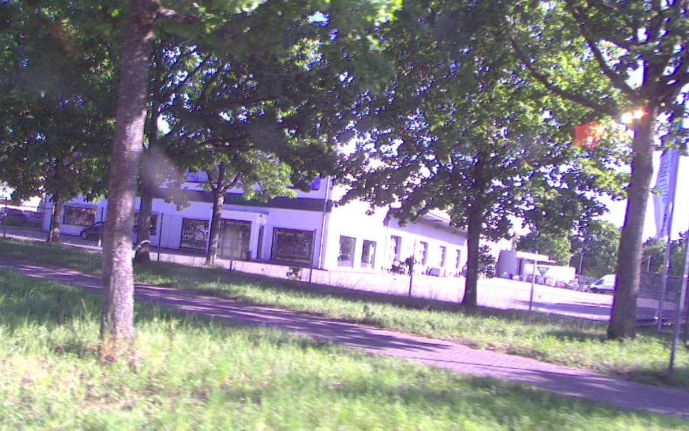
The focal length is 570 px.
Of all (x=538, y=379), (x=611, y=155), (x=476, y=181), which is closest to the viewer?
(x=538, y=379)

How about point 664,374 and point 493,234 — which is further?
point 493,234

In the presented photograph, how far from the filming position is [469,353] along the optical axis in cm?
870

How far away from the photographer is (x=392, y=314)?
1193 centimetres

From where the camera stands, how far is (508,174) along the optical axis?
15.5 m

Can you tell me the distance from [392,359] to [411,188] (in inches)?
361

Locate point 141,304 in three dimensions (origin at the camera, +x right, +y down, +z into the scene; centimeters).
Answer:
(-330, 139, 893)

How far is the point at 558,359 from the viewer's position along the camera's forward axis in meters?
8.59

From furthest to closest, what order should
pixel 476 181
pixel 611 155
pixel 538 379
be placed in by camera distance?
pixel 476 181, pixel 611 155, pixel 538 379

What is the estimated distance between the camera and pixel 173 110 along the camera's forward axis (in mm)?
16584

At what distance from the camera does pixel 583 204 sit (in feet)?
51.5

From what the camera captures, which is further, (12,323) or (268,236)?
(268,236)

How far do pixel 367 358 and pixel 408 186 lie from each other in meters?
9.73

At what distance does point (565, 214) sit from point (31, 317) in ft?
40.6

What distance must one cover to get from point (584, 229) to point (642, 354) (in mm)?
6615

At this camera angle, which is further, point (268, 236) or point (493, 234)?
point (268, 236)

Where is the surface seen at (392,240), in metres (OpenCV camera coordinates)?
(4.02, 2.14, 49.55)

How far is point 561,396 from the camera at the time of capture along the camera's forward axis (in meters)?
6.23

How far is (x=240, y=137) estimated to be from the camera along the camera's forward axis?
1689cm

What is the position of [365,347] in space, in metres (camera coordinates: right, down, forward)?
(0.29, 1.80, 8.02)

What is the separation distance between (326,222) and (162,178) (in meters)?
16.5

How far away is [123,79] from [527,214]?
13143 millimetres

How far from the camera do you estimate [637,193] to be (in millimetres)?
10643
